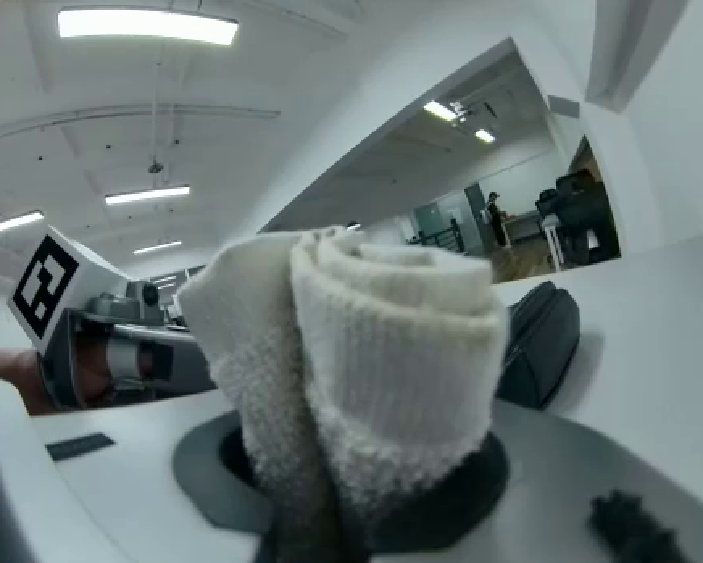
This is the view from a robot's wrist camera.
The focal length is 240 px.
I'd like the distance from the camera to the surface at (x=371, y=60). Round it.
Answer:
around 1.7 m
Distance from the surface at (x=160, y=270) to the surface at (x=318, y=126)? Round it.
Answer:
around 5.4 m
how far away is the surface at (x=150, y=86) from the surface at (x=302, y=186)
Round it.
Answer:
around 2.2 m
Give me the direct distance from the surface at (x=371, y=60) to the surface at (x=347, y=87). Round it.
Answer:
around 0.4 m
